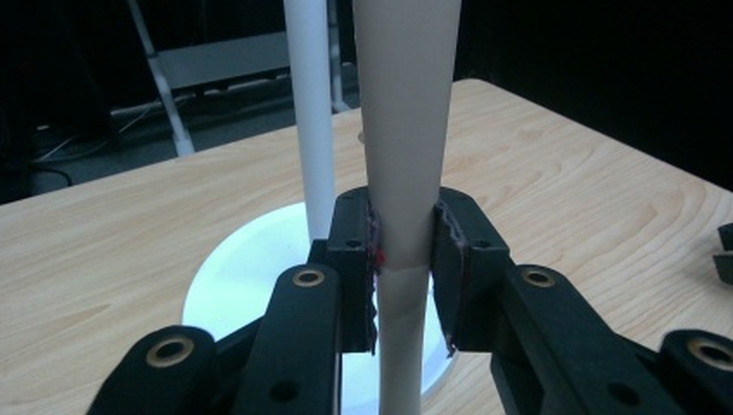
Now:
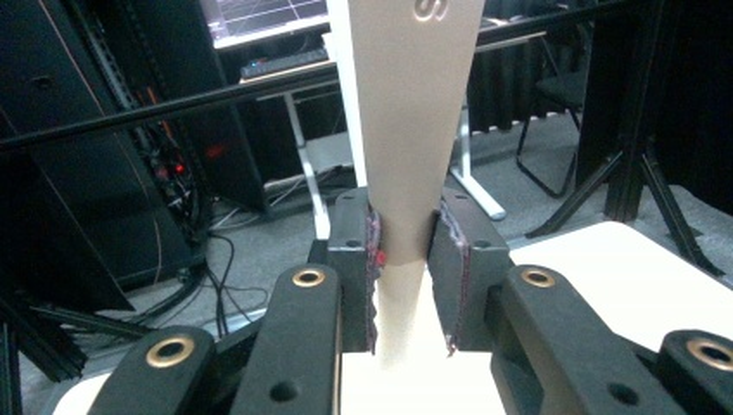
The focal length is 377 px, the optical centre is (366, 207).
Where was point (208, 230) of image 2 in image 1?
[31, 163]
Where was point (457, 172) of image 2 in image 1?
[329, 98]
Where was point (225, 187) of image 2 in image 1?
[50, 110]
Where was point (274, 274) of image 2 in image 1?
[130, 203]
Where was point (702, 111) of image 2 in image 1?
[532, 31]
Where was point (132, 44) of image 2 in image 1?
out of view
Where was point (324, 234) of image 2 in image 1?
[188, 159]
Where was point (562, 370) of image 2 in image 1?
on the gripper
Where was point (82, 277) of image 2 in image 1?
out of view
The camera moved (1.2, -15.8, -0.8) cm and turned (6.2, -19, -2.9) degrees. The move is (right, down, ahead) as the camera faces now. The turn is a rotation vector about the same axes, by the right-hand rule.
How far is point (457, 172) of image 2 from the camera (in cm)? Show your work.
In image 1: (329, 98)
Lens distortion: small
Corrected for the turn = (329, 98) rotated by (-6.2, 19, 2.9) degrees = (460, 141)
Shift in y = 141 - 172 = -31 px
Pixels from centre = 141 - 207 = -66 px
Depth = (focal length × move down - pixels from centre × move ahead) / shift = (377 × (-15.8) - (-66) × (-0.8)) / (-31) = (-5956.6 - 52.8) / (-31) = -6009.4 / (-31) = 193.9 cm
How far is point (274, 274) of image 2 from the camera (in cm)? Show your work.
In image 1: (130, 203)
Lens distortion: small
Corrected for the turn = (130, 203) rotated by (-6.2, 19, 2.9) degrees = (278, 235)
Shift in y = 235 - 274 = -39 px
Pixels from centre = 235 - 207 = 28 px
Depth = (focal length × move down - pixels from centre × move ahead) / shift = (377 × (-15.8) - 28 × (-0.8)) / (-39) = (-5956.6 - (-22.4)) / (-39) = -5934.2 / (-39) = 152.2 cm
